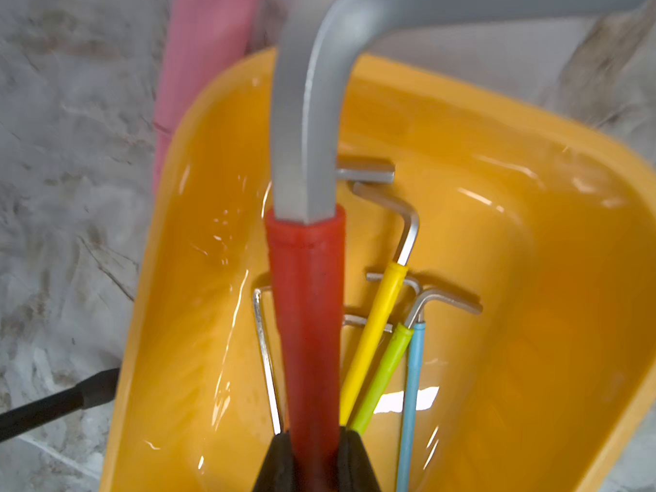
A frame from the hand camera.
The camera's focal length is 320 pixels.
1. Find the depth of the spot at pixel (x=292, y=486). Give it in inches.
2.8 in
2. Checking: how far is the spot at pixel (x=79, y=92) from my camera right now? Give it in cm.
18.2 cm
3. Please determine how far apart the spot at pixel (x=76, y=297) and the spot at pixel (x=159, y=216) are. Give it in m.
0.138 m
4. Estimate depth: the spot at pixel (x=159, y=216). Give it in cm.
11.7 cm
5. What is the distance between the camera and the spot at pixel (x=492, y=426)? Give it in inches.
5.8 in
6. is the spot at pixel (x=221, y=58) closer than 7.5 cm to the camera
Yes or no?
No
